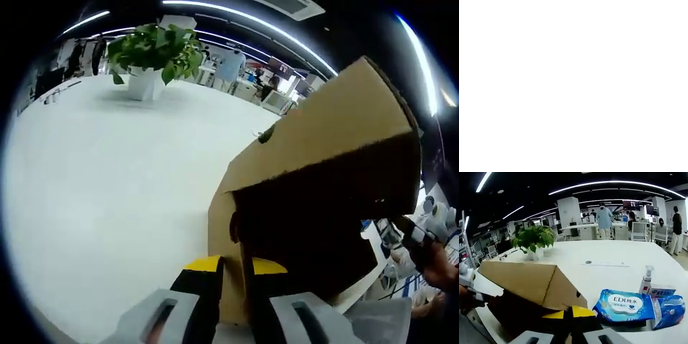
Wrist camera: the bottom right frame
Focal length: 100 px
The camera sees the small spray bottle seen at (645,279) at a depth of 0.23 m.
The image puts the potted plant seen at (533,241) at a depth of 0.68 m.
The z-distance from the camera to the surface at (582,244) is 0.99 m.
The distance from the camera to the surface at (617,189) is 3.64 m.
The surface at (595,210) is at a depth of 5.69 m.
